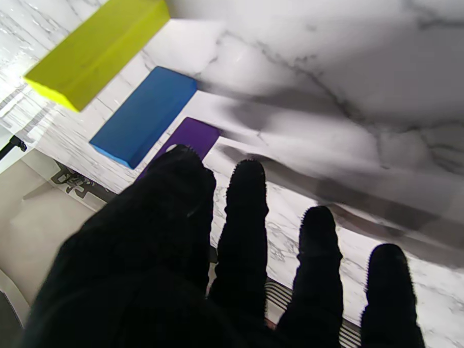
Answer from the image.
Query: In a Ken Burns effect going from the small purple block at 194,134 to the yellow domino at 70,76, does the view drift right or left?
Result: left
Query: If the picture were mirrored top-to-bottom, would the yellow domino at 70,76 then sit nearer the bottom edge than the blue domino at 127,137?
Result: yes
Query: On the horizontal interval spanning the centers of the yellow domino at 70,76 and the small purple block at 194,134, which end, right or left, is the small purple block at 194,134 at?
Result: right
Query: Turn the image a quarter turn counterclockwise. Which of the yellow domino at 70,76 or the blue domino at 127,137 would then be further right?
Result: the blue domino
